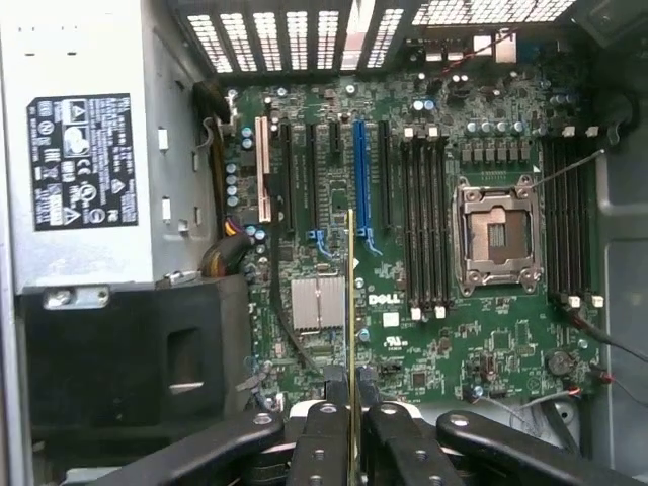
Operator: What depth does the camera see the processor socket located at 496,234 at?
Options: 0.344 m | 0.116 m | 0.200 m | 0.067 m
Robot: 0.344 m
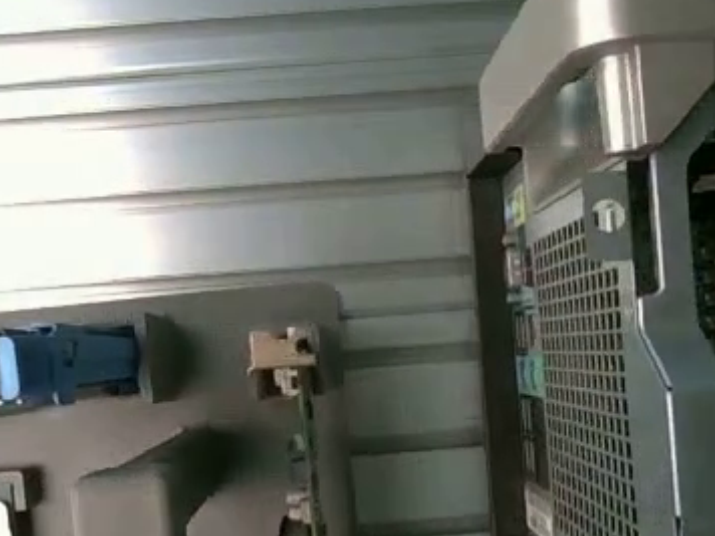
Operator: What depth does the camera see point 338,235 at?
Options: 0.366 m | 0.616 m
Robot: 0.366 m
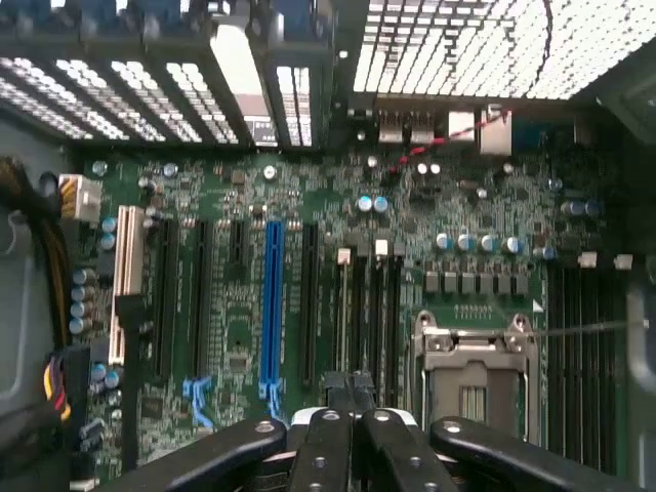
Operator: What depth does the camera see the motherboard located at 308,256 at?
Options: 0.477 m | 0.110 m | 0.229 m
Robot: 0.229 m
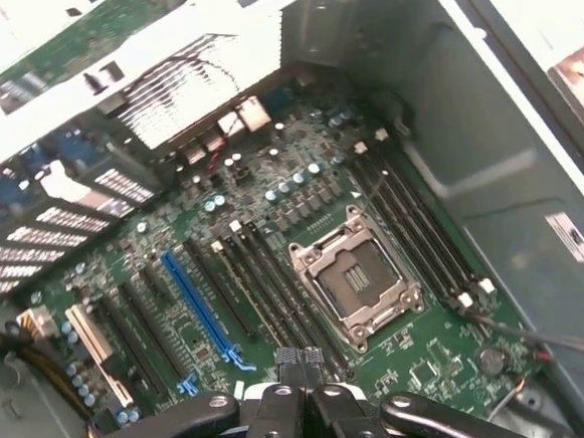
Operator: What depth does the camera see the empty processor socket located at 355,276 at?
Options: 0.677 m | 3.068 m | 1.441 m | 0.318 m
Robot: 0.318 m
